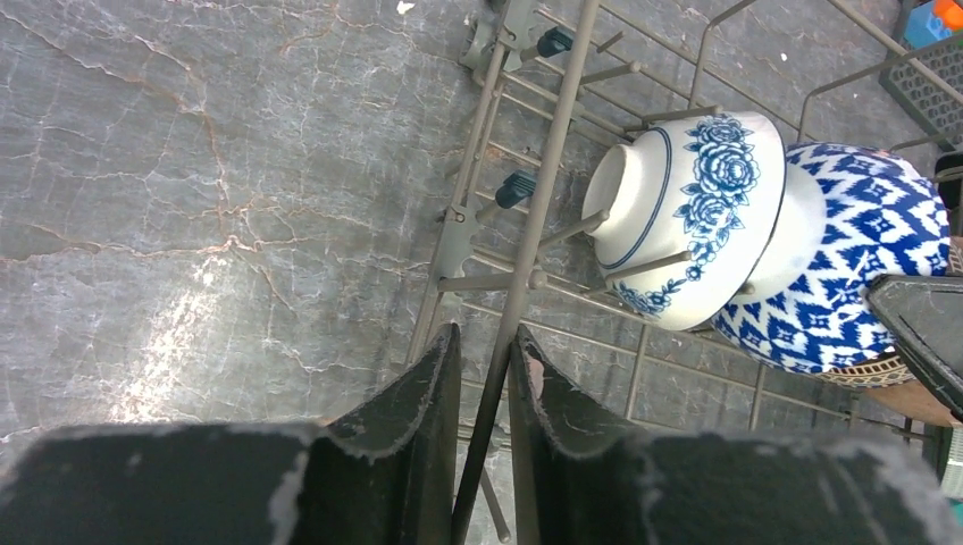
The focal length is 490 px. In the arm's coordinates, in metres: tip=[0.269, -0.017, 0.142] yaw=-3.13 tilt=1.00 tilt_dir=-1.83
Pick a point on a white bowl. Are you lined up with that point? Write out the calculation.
White bowl: pixel (687, 186)
Going straight down, the gripper lands at: (390, 320)
Offset right in the image ≈ 0.106 m
Offset up in the image ≈ 0.061 m
Image right, in the arm's axes = (cos(yaw), sin(yaw)) = (cos(-3.13), sin(-3.13)) = (-1.000, -0.012)
Image up, in the arm's axes = (-sin(yaw), cos(yaw)) = (0.012, -1.000)
Move = offset right × image right + offset up × image up = 0.106 × (-1.000, -0.012) + 0.061 × (0.012, -1.000) = (-0.105, -0.062) m
Goal = tip + move = (0.269, -0.017) + (-0.105, -0.062) = (0.164, -0.079) m
Length of the move = √((-0.105)² + (-0.062)²) = 0.122 m
Lined up (within 0.02 m)? 0.122 ≥ 0.02, so no
